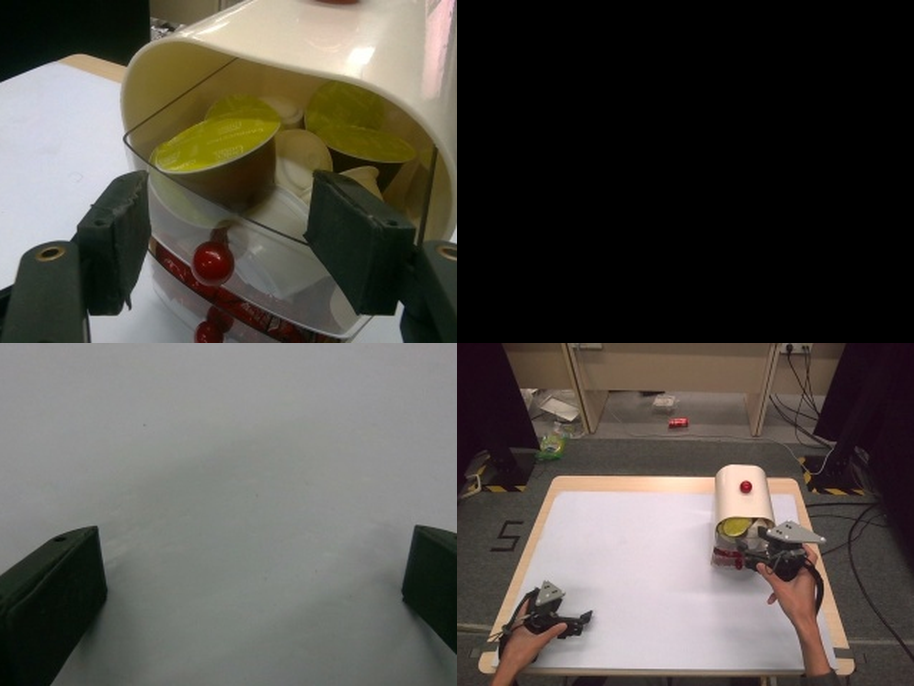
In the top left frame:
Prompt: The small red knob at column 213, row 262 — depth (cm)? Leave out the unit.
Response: 9.6

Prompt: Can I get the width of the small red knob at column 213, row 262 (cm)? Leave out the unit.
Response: 1.3

